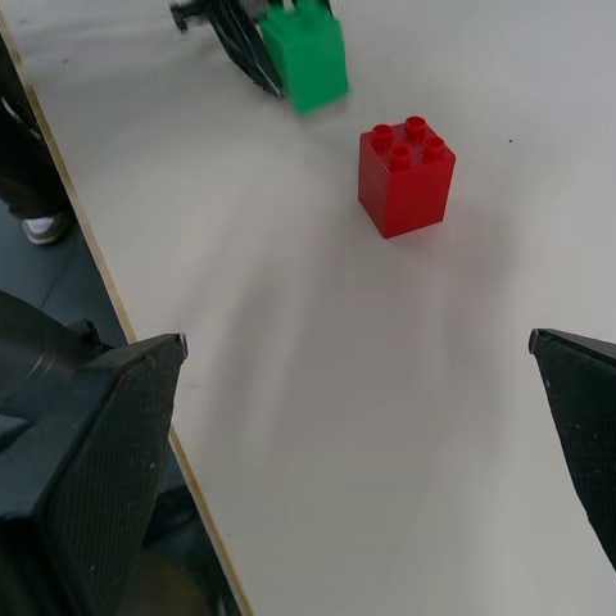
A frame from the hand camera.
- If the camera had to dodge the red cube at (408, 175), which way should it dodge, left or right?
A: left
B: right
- A
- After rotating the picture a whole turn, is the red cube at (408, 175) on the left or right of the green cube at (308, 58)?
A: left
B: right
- B
